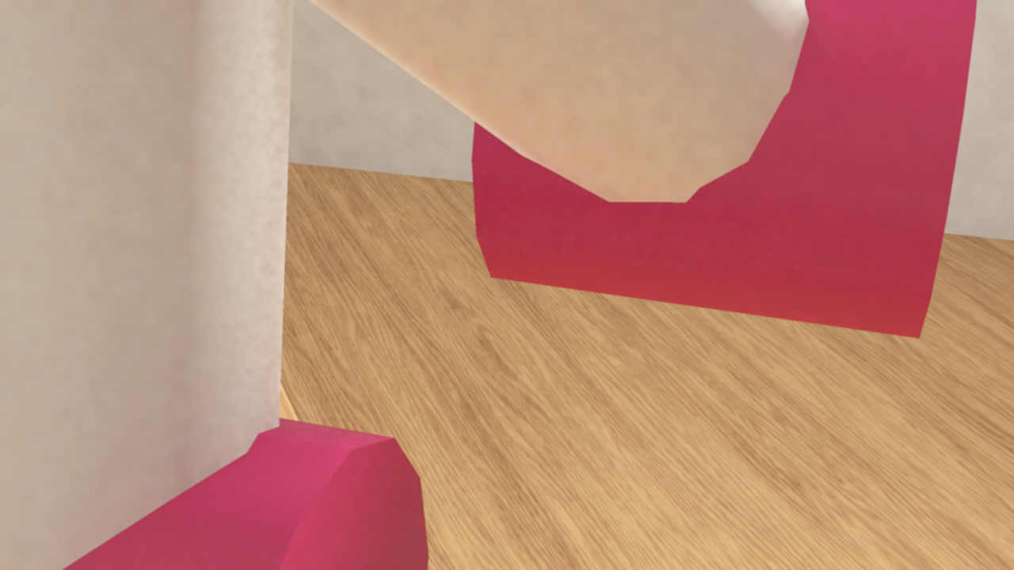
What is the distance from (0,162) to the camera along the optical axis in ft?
0.594

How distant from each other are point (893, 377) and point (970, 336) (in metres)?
0.216

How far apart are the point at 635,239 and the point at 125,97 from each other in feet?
0.520

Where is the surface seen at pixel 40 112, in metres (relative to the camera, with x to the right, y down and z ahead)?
(-0.062, -0.023, 0.180)

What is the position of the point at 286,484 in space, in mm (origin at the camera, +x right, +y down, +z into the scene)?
(-34, 31, 209)

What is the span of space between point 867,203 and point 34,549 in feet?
0.613

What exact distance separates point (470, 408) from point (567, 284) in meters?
1.601

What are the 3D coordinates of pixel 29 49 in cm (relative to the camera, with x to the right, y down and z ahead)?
(-6.2, -3.1, 17.8)

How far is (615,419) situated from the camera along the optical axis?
1.916 metres

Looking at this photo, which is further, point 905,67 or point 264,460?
point 905,67

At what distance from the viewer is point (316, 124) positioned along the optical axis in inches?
109.30

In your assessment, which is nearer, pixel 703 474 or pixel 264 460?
pixel 264 460

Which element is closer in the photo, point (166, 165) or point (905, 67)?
point (166, 165)

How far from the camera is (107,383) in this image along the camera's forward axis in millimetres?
194

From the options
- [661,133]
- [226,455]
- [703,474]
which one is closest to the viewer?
[226,455]

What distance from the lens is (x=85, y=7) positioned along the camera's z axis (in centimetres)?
17.9

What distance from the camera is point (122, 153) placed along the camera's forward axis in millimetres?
187

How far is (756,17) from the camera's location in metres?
0.284

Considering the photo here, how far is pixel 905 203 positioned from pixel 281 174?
5.68 inches

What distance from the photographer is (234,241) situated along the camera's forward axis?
204 millimetres

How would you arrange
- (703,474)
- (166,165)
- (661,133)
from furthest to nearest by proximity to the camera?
(703,474) → (661,133) → (166,165)

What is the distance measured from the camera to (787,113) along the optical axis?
298 millimetres

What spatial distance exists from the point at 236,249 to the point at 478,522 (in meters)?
1.509
